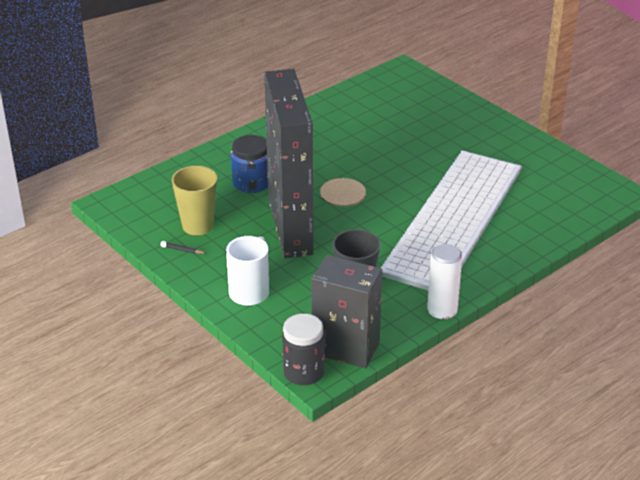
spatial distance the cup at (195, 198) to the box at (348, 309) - 44 centimeters
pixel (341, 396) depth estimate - 205 centimeters
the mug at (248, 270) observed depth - 217 centimeters
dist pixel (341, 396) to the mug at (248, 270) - 29 centimeters
